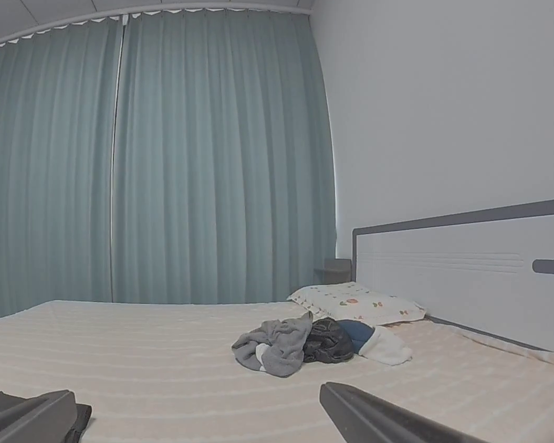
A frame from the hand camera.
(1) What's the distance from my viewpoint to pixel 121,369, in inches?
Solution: 21.9
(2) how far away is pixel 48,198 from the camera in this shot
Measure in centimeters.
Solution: 160.1
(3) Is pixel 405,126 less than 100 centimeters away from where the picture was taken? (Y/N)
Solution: N.
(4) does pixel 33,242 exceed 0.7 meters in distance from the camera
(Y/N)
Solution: Y.
